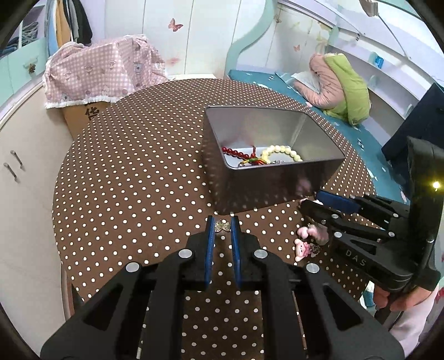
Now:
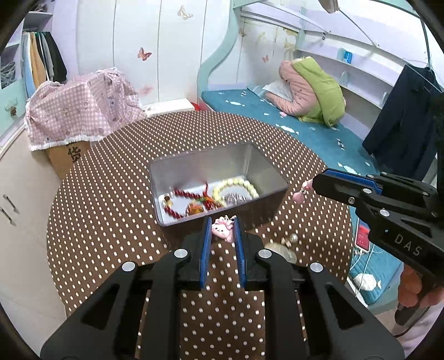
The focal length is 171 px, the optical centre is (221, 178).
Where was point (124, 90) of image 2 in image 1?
[151, 57]
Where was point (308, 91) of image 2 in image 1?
[336, 87]
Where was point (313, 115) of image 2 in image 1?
[338, 111]
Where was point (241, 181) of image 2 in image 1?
[287, 150]
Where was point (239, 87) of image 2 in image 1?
[268, 71]
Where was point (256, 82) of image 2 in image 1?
[285, 70]
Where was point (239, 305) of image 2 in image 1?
hidden
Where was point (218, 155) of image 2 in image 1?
[274, 117]
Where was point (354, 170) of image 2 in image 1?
[371, 173]
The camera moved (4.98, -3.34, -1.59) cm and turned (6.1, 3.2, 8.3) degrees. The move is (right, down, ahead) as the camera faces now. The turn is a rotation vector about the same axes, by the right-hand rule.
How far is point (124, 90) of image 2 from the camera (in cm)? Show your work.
Same point in image 1: (151, 57)
Lens distortion: too large to triangulate
Depth by eye ≈ 96.9 cm
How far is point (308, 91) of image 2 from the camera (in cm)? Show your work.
Same point in image 1: (336, 87)
Lens distortion: too large to triangulate
Depth by eye ≈ 106.1 cm
